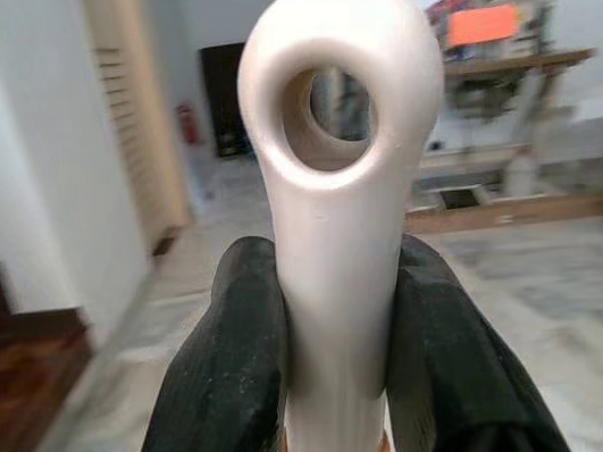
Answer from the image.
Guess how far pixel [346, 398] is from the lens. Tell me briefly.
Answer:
Somewhere near 3.2 inches.
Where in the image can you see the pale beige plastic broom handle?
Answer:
[337, 250]
